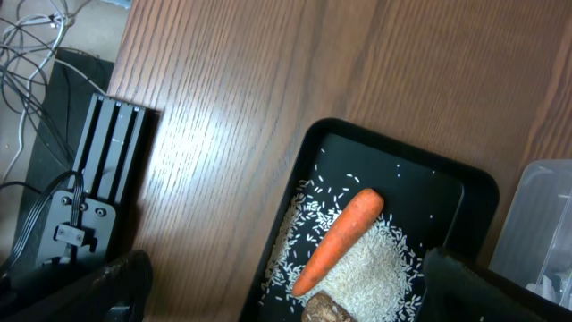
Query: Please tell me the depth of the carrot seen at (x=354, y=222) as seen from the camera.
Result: Its depth is about 28.1 centimeters.
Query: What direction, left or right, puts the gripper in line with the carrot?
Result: For the carrot, it's right.
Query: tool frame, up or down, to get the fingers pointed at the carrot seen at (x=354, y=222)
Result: Shift down.
